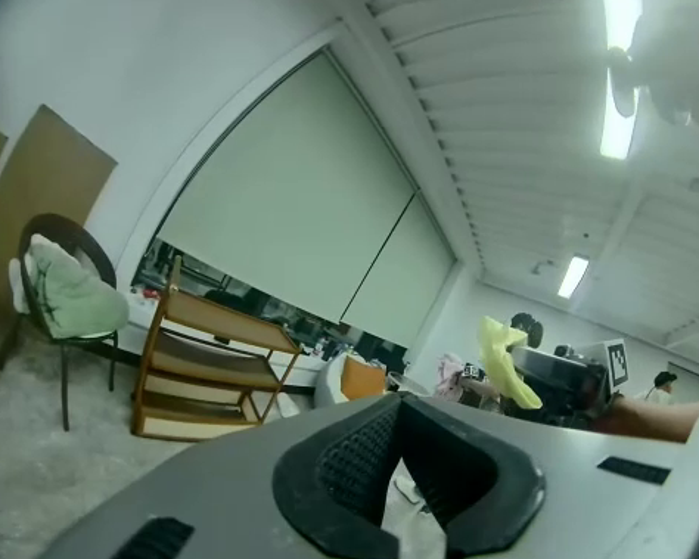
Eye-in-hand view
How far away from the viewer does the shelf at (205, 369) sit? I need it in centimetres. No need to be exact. 92 cm
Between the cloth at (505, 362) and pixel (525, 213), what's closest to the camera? The cloth at (505, 362)
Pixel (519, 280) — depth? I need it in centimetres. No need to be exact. 330 cm
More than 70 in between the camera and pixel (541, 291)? Yes
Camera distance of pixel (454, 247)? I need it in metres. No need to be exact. 3.23 m
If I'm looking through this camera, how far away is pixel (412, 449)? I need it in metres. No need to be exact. 0.08 m
